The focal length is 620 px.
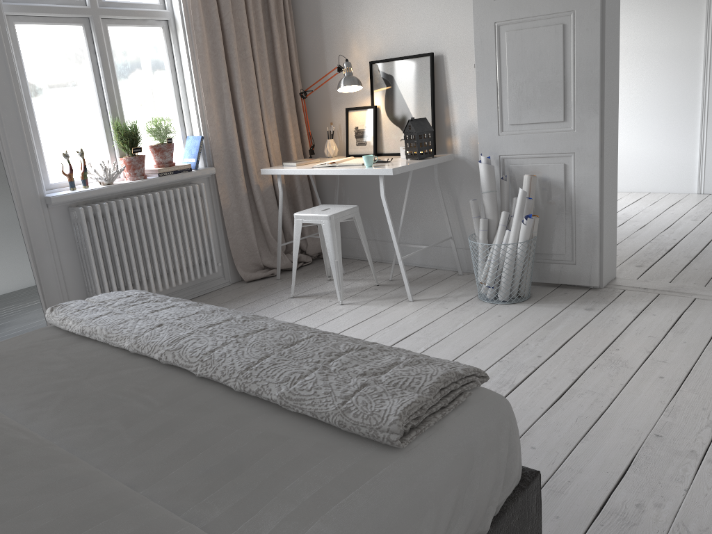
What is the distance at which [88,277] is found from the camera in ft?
11.5

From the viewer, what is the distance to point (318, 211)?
3731 mm

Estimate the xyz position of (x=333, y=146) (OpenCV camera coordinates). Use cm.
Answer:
(-16, -84, 438)

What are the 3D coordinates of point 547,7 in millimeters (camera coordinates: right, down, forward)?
(992, -1331, 3194)

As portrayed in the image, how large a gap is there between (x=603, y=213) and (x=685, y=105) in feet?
10.1

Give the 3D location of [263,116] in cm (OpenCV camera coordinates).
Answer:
(-64, -102, 424)

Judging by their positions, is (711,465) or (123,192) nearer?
(711,465)

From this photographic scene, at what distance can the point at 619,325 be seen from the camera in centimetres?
296

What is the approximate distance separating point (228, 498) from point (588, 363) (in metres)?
1.96

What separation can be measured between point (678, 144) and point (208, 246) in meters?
4.47

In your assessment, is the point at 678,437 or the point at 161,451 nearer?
the point at 161,451

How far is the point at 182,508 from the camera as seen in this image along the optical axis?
102 cm

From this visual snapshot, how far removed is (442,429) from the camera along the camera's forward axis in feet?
3.95

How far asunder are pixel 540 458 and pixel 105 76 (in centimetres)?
311

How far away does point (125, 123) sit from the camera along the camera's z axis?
3.73 meters

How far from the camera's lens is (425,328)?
10.3ft

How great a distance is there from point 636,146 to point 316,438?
5799 millimetres

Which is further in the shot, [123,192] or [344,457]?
[123,192]

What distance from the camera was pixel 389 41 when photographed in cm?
397

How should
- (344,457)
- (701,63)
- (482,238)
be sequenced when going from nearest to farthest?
(344,457)
(482,238)
(701,63)

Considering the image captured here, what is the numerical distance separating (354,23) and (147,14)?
132 centimetres

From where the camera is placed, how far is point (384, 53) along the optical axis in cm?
402

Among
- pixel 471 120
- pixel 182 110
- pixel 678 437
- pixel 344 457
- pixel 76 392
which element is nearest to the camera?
pixel 344 457
